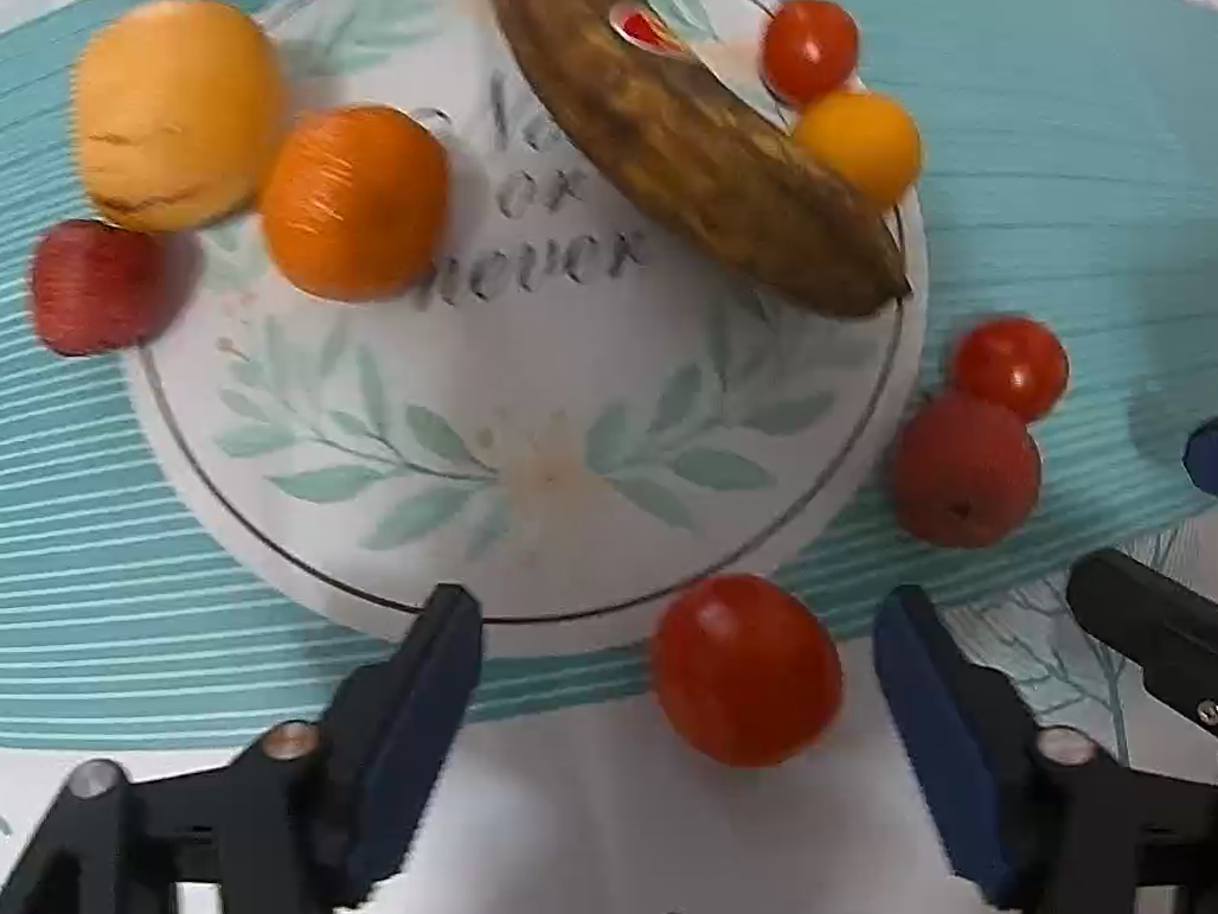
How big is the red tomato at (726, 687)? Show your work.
Real size ≈ 3.2 cm
Edges: (680, 734), (806, 608)
Apparent size = √((806 - 680)² + (734 - 608)²) = 178 px
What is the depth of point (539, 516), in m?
0.143
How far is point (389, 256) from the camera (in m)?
0.128
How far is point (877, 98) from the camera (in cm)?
15.3
